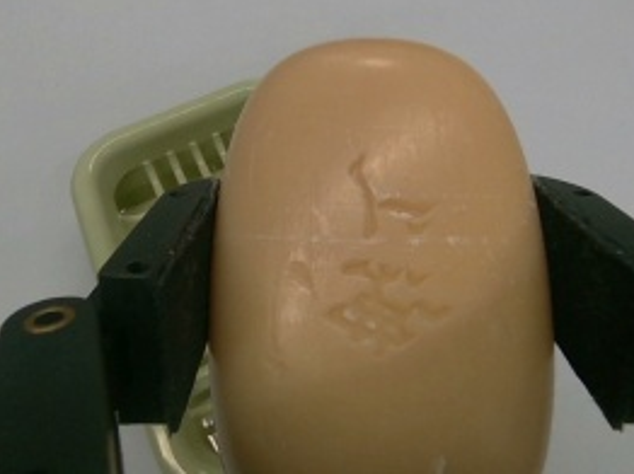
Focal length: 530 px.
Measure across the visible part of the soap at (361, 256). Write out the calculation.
Actual size ≈ 5.1 cm
Opposite edges: (214, 256), (543, 256)
Size in the image = 543 - 214 = 329 px
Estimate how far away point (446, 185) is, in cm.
7.9
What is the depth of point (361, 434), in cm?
6.7
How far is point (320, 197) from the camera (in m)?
0.078
